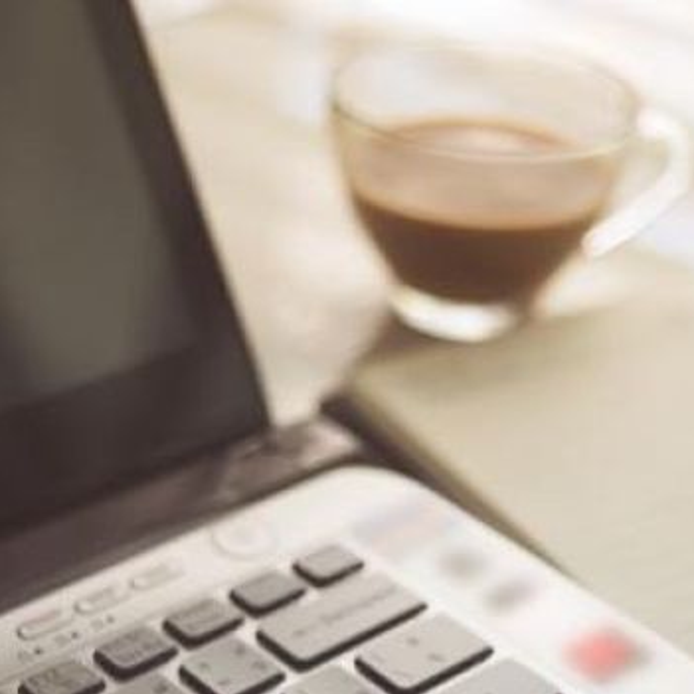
From one end to the other, the cup rim is roughly 83 mm.
distance from the glass coffee cup @ column 495, row 174 to the cup rim @ column 507, row 52 is roughly 76 mm
The estimated width of the glass coffee cup is 90 mm.
